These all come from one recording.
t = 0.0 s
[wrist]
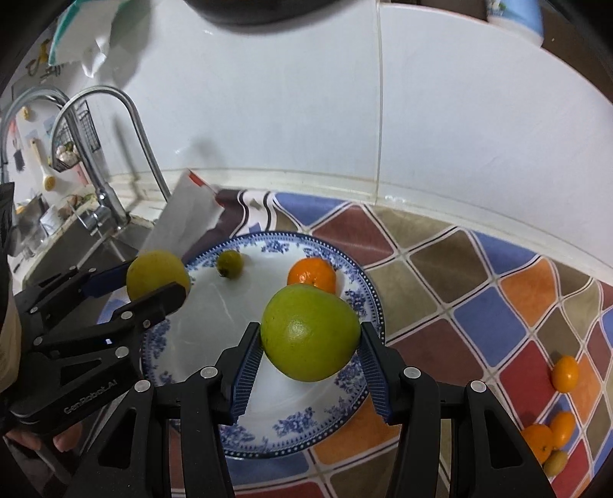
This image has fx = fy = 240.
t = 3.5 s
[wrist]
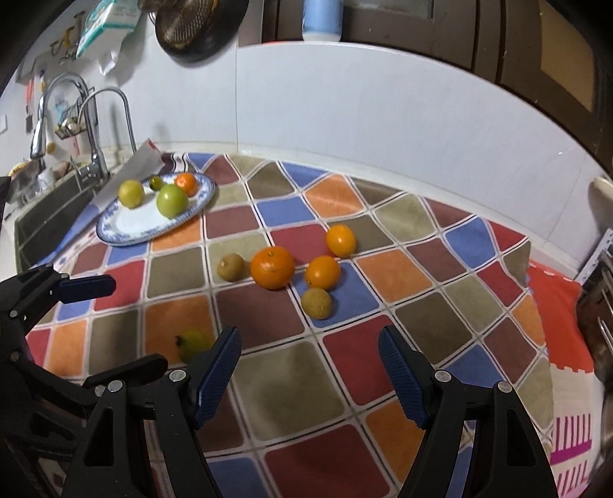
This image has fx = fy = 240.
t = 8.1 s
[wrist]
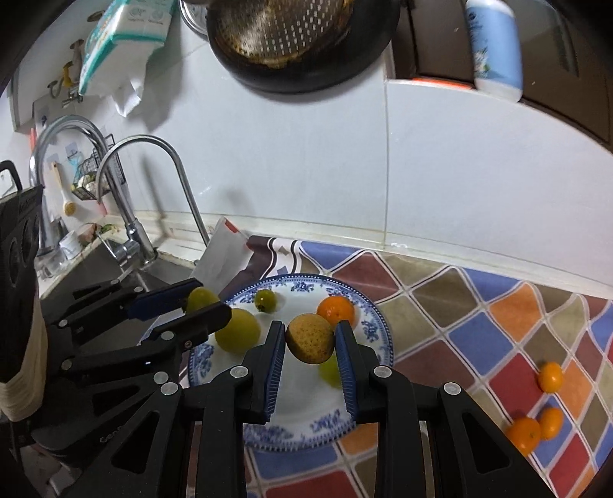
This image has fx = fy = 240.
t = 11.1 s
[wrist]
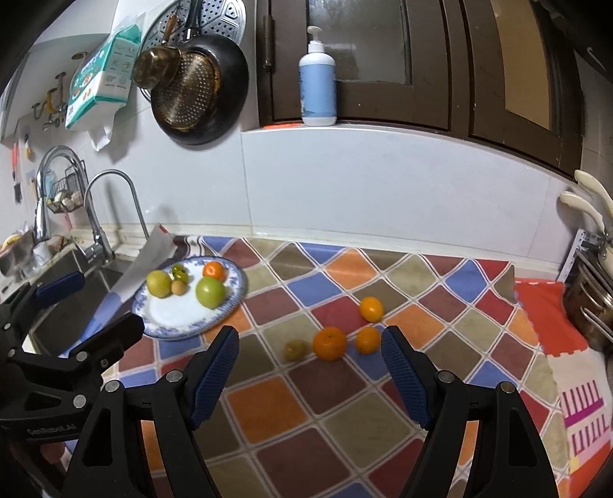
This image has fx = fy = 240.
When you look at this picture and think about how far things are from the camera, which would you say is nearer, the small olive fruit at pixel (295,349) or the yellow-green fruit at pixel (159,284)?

The small olive fruit, by the look of it.

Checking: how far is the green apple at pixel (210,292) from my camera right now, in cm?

Maybe 32.4 cm.

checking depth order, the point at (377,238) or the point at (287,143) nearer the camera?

That's the point at (287,143).

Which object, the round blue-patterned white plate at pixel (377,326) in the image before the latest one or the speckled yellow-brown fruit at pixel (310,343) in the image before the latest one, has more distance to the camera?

Probably the round blue-patterned white plate.

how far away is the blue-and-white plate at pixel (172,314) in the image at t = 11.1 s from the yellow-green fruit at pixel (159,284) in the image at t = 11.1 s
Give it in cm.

Approximately 6.1 cm.

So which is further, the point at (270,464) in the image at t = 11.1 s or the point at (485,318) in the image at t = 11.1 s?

The more distant is the point at (485,318) in the image at t = 11.1 s.

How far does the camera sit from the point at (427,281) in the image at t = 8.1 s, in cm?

26.0 cm.

